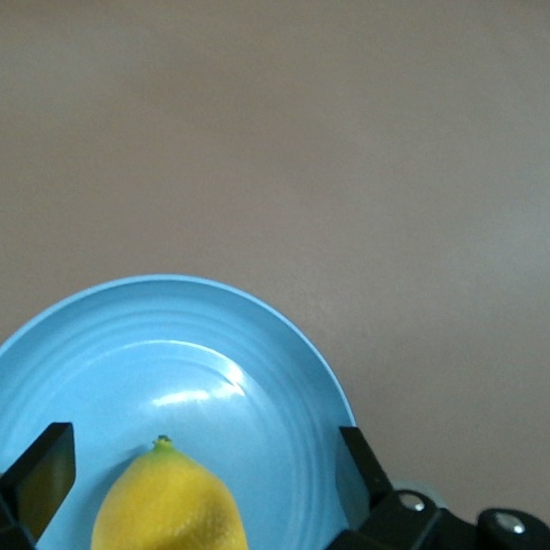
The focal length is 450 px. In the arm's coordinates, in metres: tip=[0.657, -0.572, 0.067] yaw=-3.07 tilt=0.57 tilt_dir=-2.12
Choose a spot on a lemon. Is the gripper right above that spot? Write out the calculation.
Lemon: pixel (167, 503)
Spot straight below the gripper: (186, 448)
Gap right in the image ≈ -0.012 m
Gap up in the image ≈ -0.018 m
Image right, in the arm's axes = (cos(yaw), sin(yaw)) = (cos(-3.07), sin(-3.07)) = (-0.997, -0.072)
Image up, in the arm's axes = (-sin(yaw), cos(yaw)) = (0.072, -0.997)
Move = gap right × image right + gap up × image up = -0.012 × (-0.997, -0.072) + (-0.018) × (0.072, -0.997) = (0.011, 0.019) m
New position = tip + move = (0.657, -0.572) + (0.011, 0.019) = (0.668, -0.553) m
Distance to move = √(0.011² + 0.019²) = 0.022 m
Lined up (within 0.02 m)? 0.022 ≥ 0.02, so no
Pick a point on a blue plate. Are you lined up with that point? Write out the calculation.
Blue plate: pixel (182, 358)
Spot straight below the gripper: (186, 448)
Gap right in the image ≈ 0.004 m
Gap up in the image ≈ 0.045 m
Image right, in the arm's axes = (cos(yaw), sin(yaw)) = (cos(-3.07), sin(-3.07)) = (-0.997, -0.072)
Image up, in the arm's axes = (-sin(yaw), cos(yaw)) = (0.072, -0.997)
Move = gap right × image right + gap up × image up = 0.004 × (-0.997, -0.072) + 0.045 × (0.072, -0.997) = (-0.001, -0.045) m
New position = tip + move = (0.657, -0.572) + (-0.001, -0.045) = (0.656, -0.617) m
Distance to move = √((-0.001)² + (-0.045)²) = 0.045 m
Lined up (within 0.02 m)? 0.045 ≥ 0.02, so no
